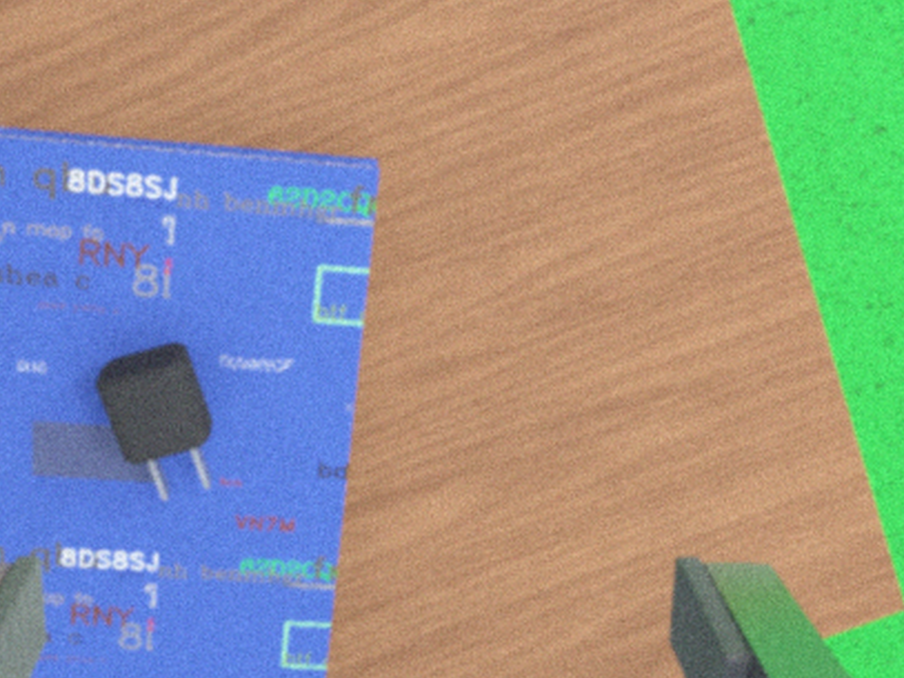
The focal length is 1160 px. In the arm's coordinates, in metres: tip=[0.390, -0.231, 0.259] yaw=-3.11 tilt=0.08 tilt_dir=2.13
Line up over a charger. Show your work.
Charger: at (156, 407)
Going straight down, the gripper lands at: (327, 96)
Offset right in the picture ≈ -0.048 m
Offset up in the picture ≈ -0.081 m
Picture right, in the arm's axes = (cos(yaw), sin(yaw)) = (cos(-3.11), sin(-3.11)) = (-1.000, -0.032)
Picture up, in the arm's axes = (-sin(yaw), cos(yaw)) = (0.032, -1.000)
Move = offset right × picture right + offset up × picture up = -0.048 × (-1.000, -0.032) + (-0.081) × (0.032, -1.000) = (0.045, 0.083) m
New position = tip + move = (0.390, -0.231) + (0.045, 0.083) = (0.435, -0.148) m
Length of the move = √(0.045² + 0.083²) = 0.094 m
Lined up to begin with (within 0.02 m)? 0.094 ≥ 0.02, so no
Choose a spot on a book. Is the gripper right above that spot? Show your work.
Book: at (103, 287)
Going straight down, the gripper lands at: (327, 96)
Offset right in the picture ≈ -0.064 m
Offset up in the picture ≈ -0.053 m
Picture right, in the arm's axes = (cos(yaw), sin(yaw)) = (cos(-3.11), sin(-3.11)) = (-1.000, -0.032)
Picture up, in the arm's axes = (-sin(yaw), cos(yaw)) = (0.032, -1.000)
Move = offset right × picture right + offset up × picture up = -0.064 × (-1.000, -0.032) + (-0.053) × (0.032, -1.000) = (0.062, 0.055) m
New position = tip + move = (0.390, -0.231) + (0.062, 0.055) = (0.452, -0.176) m
Length of the move = √(0.062² + 0.055²) = 0.083 m
Lined up (within 0.02 m)? 0.083 ≥ 0.02, so no
